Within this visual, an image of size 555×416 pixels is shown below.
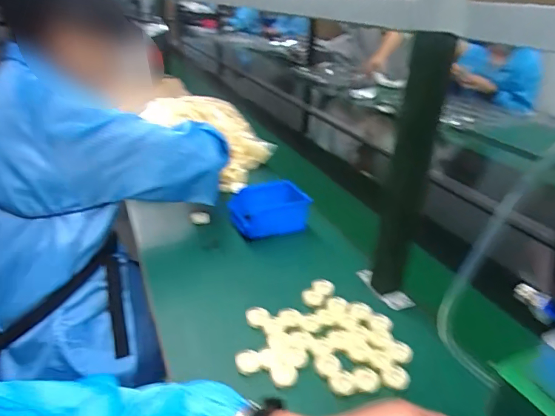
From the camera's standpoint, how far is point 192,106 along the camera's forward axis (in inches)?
48.33

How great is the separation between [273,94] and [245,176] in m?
1.319

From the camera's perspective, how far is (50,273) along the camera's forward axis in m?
0.749

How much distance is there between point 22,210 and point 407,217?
0.675m

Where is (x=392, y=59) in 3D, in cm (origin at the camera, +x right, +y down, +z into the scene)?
(62.9, -81.6, 230.6)

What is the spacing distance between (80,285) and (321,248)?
470mm

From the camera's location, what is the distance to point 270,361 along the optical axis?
1.803ft

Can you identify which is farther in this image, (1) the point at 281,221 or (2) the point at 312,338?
(1) the point at 281,221

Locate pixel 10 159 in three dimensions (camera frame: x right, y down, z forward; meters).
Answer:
(-0.444, -0.081, 0.688)

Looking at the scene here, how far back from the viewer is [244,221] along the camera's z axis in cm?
81.3

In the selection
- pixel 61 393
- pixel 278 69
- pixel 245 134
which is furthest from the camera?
pixel 278 69

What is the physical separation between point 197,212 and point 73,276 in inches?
10.32

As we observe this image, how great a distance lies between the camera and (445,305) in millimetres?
375

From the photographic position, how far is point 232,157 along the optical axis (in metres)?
1.136

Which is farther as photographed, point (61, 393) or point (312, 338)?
point (312, 338)

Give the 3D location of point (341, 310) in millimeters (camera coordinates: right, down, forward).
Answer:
(97, 157, 641)

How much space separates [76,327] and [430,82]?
0.731m

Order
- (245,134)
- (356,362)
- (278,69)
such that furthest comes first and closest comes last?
(278,69)
(245,134)
(356,362)

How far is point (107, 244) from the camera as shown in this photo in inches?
33.05

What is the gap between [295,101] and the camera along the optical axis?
6.806 feet

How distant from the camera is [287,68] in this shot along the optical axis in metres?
2.640

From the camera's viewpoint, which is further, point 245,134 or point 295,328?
point 245,134

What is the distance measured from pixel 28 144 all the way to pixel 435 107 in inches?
25.40
